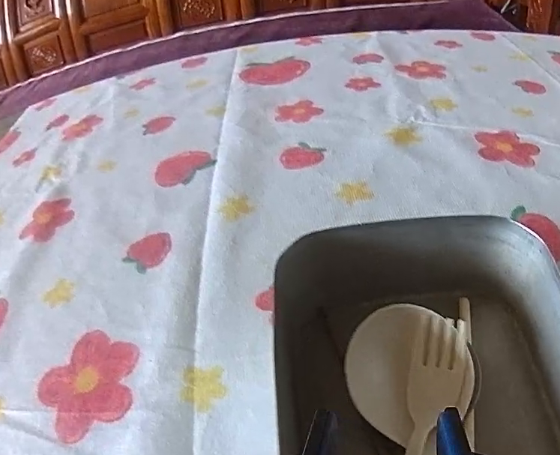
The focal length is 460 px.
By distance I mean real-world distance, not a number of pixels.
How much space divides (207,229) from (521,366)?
0.697 ft

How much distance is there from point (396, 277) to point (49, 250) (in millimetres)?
264

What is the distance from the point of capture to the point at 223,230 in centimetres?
30.6

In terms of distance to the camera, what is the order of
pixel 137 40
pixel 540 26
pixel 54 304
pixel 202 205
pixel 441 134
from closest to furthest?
1. pixel 54 304
2. pixel 202 205
3. pixel 441 134
4. pixel 540 26
5. pixel 137 40

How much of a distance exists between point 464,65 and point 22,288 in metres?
0.484

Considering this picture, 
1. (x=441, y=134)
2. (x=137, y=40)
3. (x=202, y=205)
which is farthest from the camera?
(x=137, y=40)

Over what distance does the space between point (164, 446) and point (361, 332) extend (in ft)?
0.358

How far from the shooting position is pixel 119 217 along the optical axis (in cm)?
34.1

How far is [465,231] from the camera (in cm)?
20.4

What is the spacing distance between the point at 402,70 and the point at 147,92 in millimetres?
296

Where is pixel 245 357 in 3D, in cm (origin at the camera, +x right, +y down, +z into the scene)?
(-1.9, 6.5, 22.8)

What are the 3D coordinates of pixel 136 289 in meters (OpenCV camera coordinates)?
(-0.091, 0.036, 0.280)

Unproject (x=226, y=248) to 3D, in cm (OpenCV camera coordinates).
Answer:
(-3.4, 1.3, 29.2)

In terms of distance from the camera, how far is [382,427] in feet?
0.552

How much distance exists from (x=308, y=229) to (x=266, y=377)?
0.350ft

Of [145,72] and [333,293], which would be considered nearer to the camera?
[333,293]

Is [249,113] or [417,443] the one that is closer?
[417,443]

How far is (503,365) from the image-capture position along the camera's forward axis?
0.196 metres

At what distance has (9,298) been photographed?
0.301 metres

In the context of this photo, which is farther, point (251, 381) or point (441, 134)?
point (441, 134)

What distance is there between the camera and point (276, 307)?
180 millimetres

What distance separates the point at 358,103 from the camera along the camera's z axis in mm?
417

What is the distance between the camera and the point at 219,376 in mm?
222
